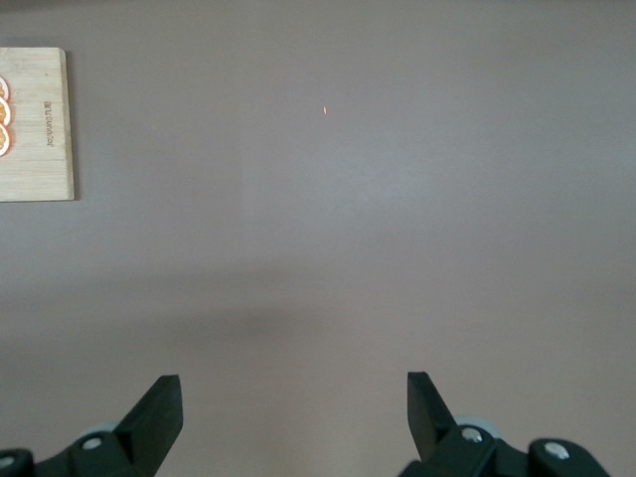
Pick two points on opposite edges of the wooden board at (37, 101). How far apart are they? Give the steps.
Physical span ≈ 23.7 cm
Endpoints: (37, 48), (37, 200)
Span in the image = 200 - 48 = 152 px
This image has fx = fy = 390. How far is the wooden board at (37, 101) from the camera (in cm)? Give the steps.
Depth = focal length * physical span / span in the image = 390 * 23.7 / 152 = 60.8 cm
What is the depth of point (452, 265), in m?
0.647
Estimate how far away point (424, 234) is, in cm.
64.2
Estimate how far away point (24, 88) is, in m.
0.599
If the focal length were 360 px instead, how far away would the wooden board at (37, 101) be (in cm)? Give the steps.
Depth = focal length * physical span / span in the image = 360 * 23.7 / 152 = 56.1 cm
